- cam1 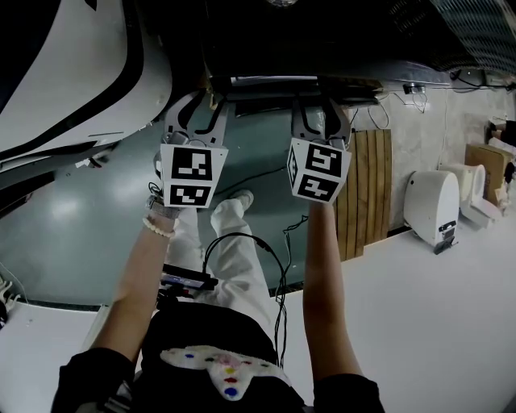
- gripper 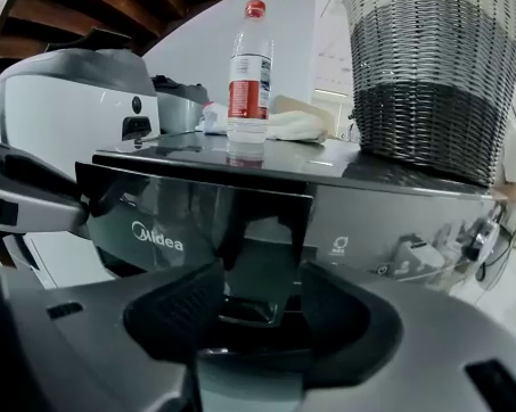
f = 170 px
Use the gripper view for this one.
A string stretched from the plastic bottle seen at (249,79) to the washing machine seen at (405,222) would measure 0.243 m.
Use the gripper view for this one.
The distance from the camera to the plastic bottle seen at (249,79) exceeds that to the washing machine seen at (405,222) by 0.071 m.
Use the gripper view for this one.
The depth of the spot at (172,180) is 0.111 m.
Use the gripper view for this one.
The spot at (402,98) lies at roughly 0.191 m from the camera.
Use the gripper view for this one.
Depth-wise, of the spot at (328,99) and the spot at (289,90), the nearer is the spot at (289,90).
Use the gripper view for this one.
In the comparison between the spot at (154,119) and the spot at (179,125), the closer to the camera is the spot at (154,119).
